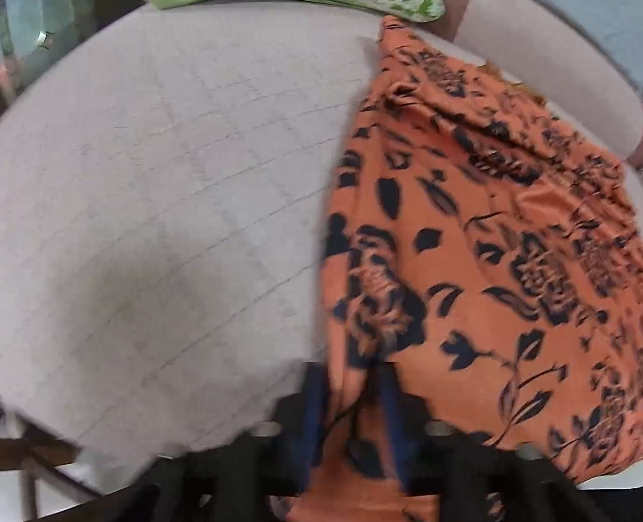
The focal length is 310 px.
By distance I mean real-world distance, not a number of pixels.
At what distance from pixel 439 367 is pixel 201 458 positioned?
111mm

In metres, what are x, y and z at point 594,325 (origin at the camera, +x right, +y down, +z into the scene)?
(0.225, 0.047, 0.172)

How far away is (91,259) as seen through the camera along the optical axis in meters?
0.130

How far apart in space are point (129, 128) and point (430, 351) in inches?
9.68

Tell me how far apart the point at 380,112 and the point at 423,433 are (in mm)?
220

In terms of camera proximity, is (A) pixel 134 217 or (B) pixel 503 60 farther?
(B) pixel 503 60

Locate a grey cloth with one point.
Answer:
(597, 5)

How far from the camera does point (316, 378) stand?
0.105 meters

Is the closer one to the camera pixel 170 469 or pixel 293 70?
pixel 170 469

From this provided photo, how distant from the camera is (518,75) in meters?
0.484

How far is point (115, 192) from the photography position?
150mm

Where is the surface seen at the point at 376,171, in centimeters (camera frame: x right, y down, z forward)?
(3.1, -5.3, 17.2)

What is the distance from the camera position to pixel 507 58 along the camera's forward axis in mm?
466

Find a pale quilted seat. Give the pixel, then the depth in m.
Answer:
(149, 199), 0.152 m

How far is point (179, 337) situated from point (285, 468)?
0.085 m

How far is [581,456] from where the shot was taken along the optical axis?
118mm

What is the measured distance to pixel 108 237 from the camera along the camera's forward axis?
0.137m

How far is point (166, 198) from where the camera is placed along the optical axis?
153mm

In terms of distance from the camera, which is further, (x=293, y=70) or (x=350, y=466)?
(x=293, y=70)
